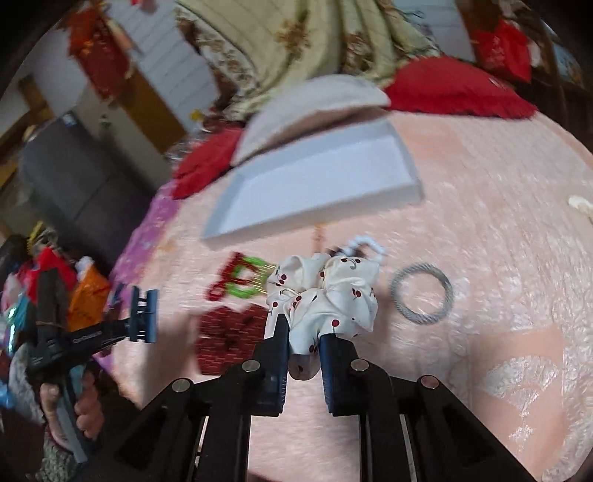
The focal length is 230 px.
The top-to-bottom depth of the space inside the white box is 29 millimetres.
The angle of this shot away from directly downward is 50 deg.
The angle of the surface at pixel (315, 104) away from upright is 57 deg.
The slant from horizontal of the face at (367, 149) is 1 deg.
